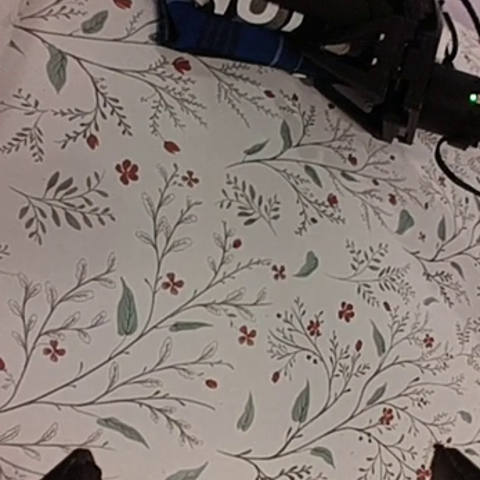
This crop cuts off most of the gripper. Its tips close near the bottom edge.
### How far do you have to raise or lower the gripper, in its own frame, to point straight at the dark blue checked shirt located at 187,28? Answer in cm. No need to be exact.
Up 9 cm.

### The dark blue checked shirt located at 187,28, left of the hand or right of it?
Left.

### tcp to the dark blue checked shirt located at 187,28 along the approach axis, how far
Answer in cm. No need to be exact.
~30 cm.

